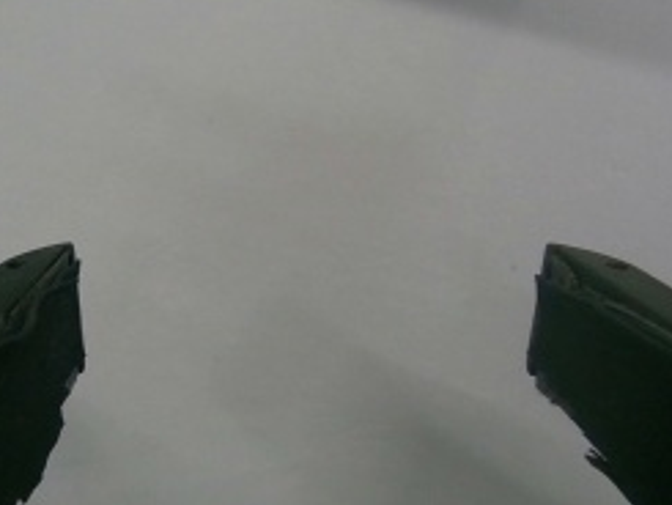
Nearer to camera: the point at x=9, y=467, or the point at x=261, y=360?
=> the point at x=9, y=467
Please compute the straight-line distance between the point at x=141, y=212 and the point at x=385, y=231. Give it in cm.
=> 6.4 cm
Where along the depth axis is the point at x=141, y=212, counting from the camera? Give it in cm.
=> 15.2 cm
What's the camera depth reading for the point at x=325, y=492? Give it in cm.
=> 12.3 cm
